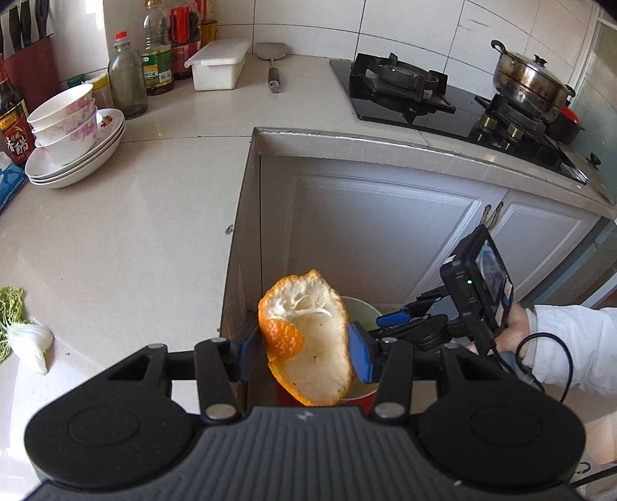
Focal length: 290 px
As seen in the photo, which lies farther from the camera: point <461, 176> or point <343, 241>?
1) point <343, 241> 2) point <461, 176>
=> 1)
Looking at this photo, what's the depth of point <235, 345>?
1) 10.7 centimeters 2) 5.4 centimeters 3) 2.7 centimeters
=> 1)
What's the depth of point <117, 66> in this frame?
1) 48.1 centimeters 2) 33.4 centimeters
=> 2)
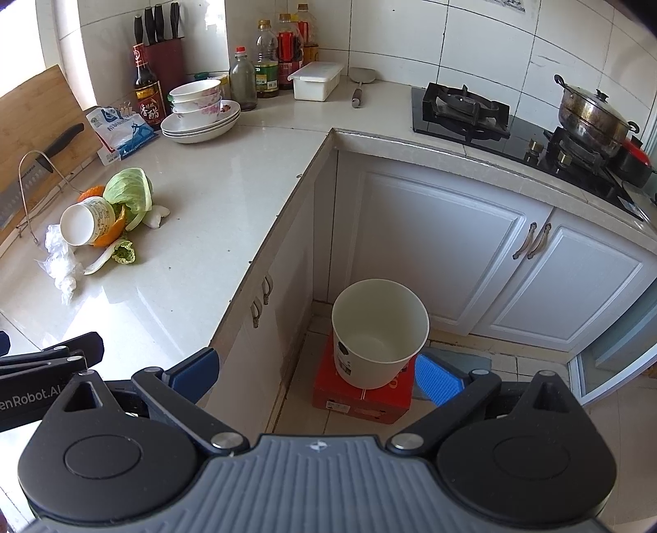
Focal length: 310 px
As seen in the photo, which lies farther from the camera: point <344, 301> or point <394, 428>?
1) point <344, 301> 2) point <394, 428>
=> 2)
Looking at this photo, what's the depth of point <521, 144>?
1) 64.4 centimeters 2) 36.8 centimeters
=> 1)
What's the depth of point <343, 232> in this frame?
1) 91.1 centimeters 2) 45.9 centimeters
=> 1)
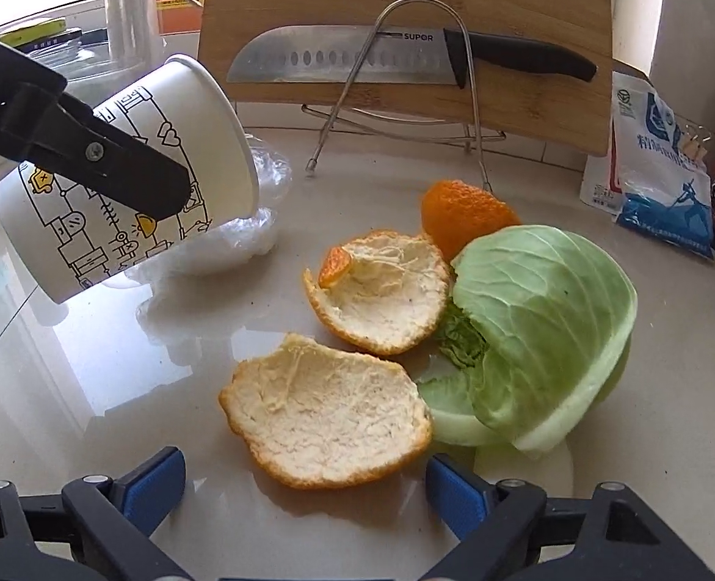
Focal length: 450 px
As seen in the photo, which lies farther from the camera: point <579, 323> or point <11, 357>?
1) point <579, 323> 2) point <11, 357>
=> 2)
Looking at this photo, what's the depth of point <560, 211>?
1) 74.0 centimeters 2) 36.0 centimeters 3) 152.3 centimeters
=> 2)
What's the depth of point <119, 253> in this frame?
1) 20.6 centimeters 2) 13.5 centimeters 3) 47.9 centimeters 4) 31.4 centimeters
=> 2)
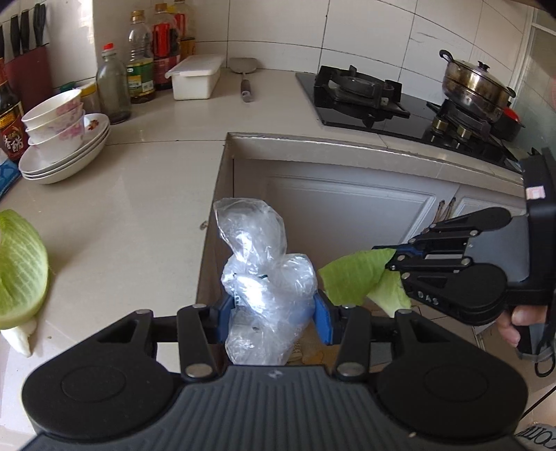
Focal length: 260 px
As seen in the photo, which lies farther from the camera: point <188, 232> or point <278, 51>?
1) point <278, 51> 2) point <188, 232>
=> 1)
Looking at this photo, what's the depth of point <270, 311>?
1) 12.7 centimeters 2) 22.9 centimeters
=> 1)
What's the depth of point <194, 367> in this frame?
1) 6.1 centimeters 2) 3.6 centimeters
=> 1)
